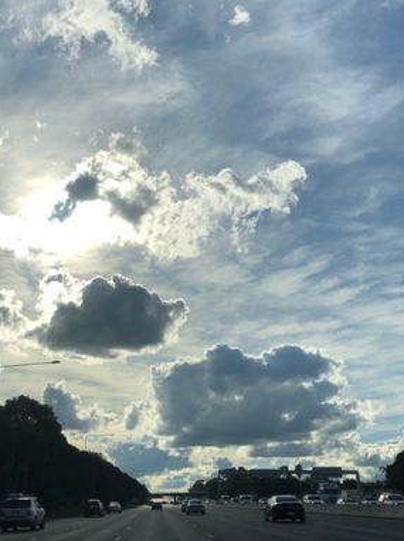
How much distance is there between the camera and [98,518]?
6968 cm

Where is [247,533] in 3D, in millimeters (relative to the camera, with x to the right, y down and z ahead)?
(1818, 10593, 35051)

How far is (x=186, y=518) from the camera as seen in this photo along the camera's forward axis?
58.8 meters

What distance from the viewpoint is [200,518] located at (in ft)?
191

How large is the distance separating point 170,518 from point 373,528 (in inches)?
1046

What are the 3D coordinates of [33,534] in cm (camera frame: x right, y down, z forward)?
(-772, 1206, 3926)

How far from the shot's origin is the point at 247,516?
61.5 meters

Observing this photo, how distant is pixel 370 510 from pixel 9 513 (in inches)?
954

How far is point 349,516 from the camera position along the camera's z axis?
184 feet

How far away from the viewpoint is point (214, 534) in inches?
1365

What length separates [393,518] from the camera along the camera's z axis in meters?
49.8

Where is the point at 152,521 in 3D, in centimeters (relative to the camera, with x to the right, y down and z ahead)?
(-317, 1595, 5488)

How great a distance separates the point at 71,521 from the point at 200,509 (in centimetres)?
1345

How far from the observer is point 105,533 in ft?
128

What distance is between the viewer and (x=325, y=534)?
32500 mm
